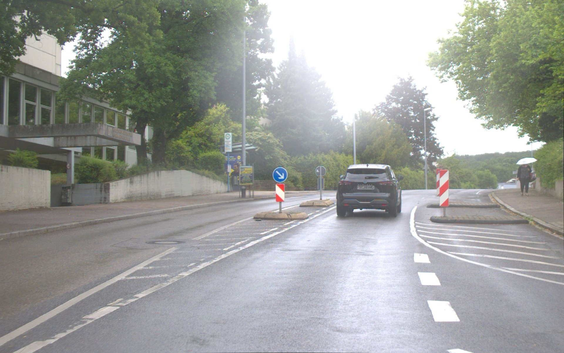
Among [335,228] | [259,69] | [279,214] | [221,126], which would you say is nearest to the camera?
[335,228]

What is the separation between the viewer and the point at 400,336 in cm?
931

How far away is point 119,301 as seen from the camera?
11178mm

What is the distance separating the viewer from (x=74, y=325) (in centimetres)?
954

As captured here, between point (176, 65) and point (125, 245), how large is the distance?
80.1 ft

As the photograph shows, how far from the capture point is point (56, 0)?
3017cm

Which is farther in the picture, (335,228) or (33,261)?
(335,228)

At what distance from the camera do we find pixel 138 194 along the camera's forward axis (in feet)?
135

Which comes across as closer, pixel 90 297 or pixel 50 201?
pixel 90 297

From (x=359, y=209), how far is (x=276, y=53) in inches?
906

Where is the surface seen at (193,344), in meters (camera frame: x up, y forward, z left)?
(-1.46, 8.63, 0.75)

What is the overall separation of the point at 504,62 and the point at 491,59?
378 centimetres

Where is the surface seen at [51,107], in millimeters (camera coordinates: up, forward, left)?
(3137, 48499, 11031)

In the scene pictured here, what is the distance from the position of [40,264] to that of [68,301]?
12.9 feet

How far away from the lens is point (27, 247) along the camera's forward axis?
18029 millimetres

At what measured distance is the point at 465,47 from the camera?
58.0 meters

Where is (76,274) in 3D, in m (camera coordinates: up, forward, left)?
(-1.39, 13.96, 2.83)

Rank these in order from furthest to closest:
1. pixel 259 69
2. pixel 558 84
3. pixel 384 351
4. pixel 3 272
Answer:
pixel 558 84, pixel 259 69, pixel 3 272, pixel 384 351

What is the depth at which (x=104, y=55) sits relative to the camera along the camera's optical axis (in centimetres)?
4500

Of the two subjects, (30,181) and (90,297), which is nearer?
(90,297)

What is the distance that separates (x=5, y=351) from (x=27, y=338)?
0.65 meters

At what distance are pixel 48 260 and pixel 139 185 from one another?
84.6ft

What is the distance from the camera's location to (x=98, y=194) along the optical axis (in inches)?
1536
